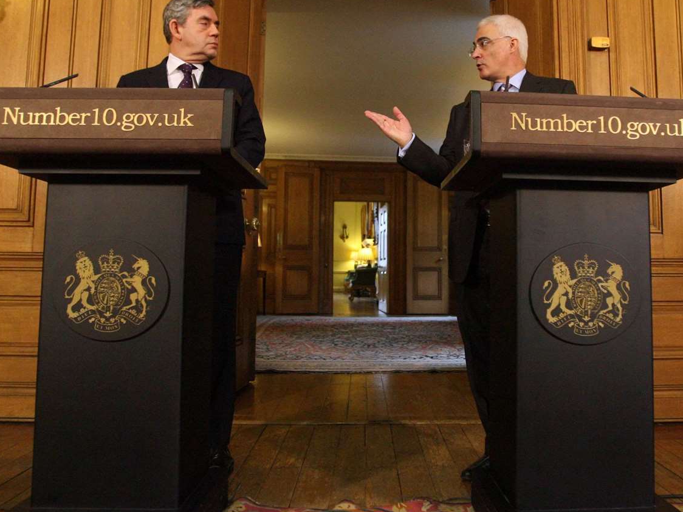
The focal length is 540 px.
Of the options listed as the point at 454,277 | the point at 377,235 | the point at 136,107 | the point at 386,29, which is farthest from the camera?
the point at 377,235

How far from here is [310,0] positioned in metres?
4.48

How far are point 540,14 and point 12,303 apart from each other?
9.23 ft

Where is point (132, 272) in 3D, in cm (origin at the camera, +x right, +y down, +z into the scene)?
(-43, 3, 115)

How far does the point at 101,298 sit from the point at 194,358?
0.23 meters

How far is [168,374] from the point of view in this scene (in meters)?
1.13

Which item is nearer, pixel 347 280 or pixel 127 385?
pixel 127 385

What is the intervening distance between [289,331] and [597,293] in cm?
564

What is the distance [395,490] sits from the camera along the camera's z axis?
152cm

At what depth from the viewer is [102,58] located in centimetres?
250

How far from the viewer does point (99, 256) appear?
1156 millimetres

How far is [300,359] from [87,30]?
262 cm

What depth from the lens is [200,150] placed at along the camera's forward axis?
1013 mm

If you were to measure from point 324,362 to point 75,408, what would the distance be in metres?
2.93

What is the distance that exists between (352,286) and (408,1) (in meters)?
10.2

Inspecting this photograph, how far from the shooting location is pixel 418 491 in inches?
59.7

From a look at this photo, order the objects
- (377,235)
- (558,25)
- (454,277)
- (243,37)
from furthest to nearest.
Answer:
(377,235), (243,37), (558,25), (454,277)

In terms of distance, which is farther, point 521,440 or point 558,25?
point 558,25

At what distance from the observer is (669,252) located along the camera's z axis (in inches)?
94.5

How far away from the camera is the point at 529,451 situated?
1.09 m

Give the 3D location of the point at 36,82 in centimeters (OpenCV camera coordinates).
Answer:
(-138, -79, 250)

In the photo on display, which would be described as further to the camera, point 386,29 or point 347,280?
point 347,280

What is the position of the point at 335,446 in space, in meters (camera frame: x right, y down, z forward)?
(-0.02, 0.68, 1.96)
